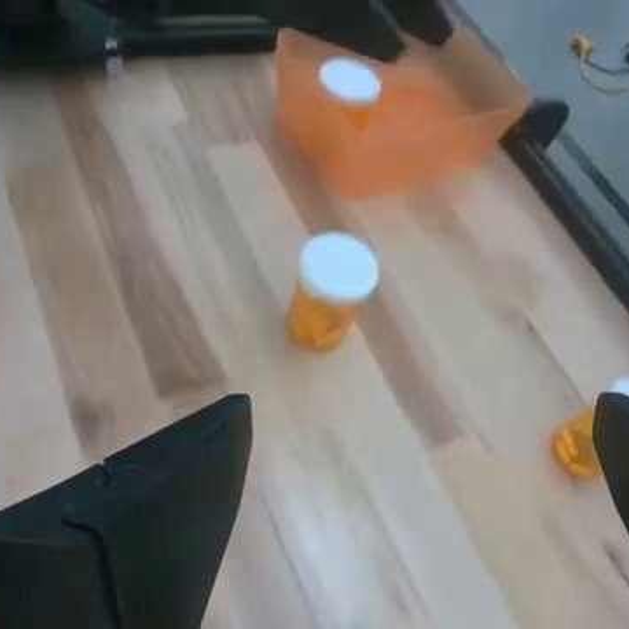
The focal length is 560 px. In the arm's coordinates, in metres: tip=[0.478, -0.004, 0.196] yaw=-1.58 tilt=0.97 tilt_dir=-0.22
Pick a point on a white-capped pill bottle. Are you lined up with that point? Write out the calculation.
White-capped pill bottle: at (346, 82)
Spot straight below the gripper: (269, 577)
Error right in the image ≈ 0.014 m
Error up in the image ≈ 0.315 m
Image right, in the arm's axes = (cos(yaw), sin(yaw)) = (cos(-1.58), sin(-1.58)) = (-0.009, -1.000)
Image up, in the arm's axes = (-sin(yaw), cos(yaw)) = (1.000, -0.009)
Move = error right · image right + error up · image up = 0.014 · (-0.009, -1.000) + 0.315 · (1.000, -0.009) = (0.315, -0.017) m
Target = tip + move = (0.478, -0.004) + (0.315, -0.017) = (0.793, -0.021) m
Distance to move = √(0.315² + (-0.017)²) = 0.315 m
Lined up (within 0.02 m)? 0.315 ≥ 0.02, so no
